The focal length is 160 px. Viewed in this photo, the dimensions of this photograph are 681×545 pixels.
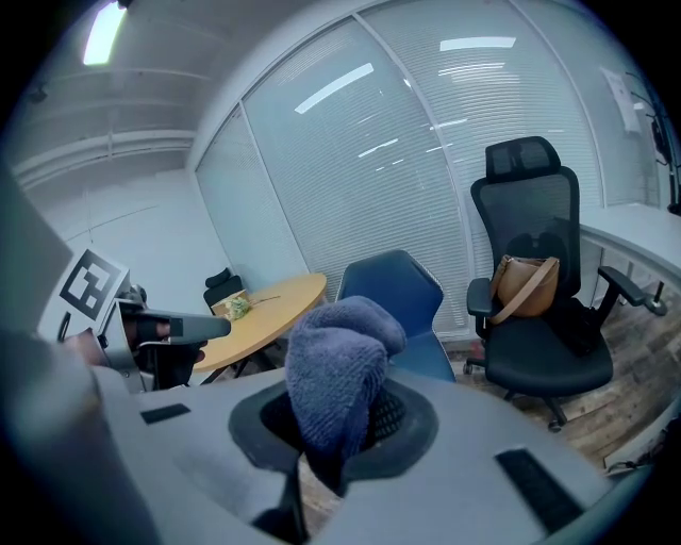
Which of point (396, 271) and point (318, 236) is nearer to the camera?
point (396, 271)

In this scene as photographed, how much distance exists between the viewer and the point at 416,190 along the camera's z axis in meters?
0.727

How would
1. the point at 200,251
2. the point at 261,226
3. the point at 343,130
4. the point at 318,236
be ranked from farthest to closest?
the point at 200,251 → the point at 261,226 → the point at 318,236 → the point at 343,130

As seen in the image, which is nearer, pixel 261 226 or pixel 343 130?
pixel 343 130

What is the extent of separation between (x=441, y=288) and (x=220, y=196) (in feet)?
6.536

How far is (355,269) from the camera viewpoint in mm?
675

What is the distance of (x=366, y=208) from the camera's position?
0.875m

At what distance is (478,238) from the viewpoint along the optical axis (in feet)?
2.243

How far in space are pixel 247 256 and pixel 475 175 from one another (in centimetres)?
187.5

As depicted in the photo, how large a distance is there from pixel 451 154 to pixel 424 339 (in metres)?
0.881

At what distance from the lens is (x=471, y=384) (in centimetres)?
64.6

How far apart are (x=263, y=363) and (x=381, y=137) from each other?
164.0cm

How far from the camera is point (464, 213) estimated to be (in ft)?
2.192

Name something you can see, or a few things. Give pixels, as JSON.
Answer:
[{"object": "blue-grey terry cloth", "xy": [336, 373]}]

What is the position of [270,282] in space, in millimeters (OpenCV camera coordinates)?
(-693, 52, 1499)

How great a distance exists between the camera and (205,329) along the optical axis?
0.137 m

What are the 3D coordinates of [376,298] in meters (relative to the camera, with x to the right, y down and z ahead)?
(0.143, 0.088, 0.648)

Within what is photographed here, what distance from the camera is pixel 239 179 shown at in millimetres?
1138
